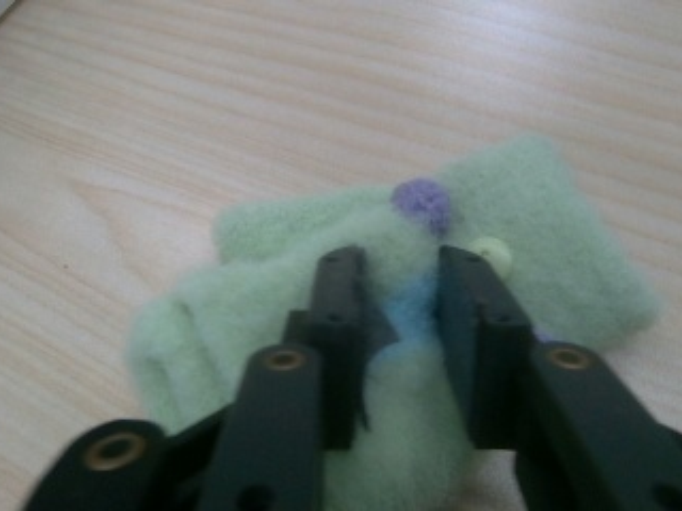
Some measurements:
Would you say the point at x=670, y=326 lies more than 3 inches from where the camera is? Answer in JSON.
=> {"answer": true}
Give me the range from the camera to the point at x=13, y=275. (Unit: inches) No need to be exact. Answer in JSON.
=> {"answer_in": 5}
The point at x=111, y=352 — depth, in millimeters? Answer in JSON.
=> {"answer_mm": 124}
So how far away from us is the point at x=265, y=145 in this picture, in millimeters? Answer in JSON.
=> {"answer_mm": 144}
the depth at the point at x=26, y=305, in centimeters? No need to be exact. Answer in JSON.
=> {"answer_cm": 13}
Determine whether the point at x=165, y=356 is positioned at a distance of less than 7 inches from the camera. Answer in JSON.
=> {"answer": true}
